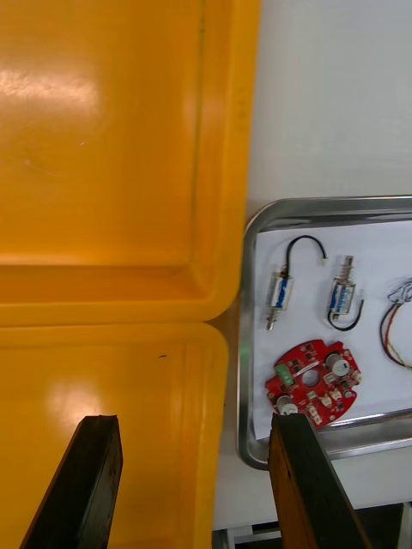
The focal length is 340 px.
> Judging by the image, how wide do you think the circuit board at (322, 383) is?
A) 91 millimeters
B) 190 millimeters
A) 91 millimeters
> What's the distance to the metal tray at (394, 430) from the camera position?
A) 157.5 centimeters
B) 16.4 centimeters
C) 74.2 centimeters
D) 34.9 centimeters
D) 34.9 centimeters
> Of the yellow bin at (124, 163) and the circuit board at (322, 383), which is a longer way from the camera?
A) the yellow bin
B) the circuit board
B) the circuit board
